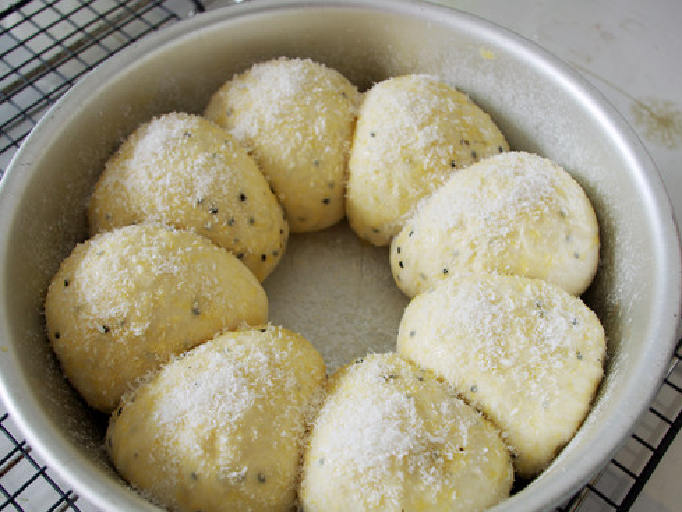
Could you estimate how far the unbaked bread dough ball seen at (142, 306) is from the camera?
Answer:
Approximately 29.4 cm.
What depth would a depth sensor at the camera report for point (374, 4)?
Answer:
35.9 cm from the camera.
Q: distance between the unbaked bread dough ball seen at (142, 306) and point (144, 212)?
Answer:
It's about 4.2 cm.
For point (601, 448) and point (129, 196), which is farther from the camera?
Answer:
Point (129, 196).
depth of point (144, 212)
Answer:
About 32.1 cm from the camera.
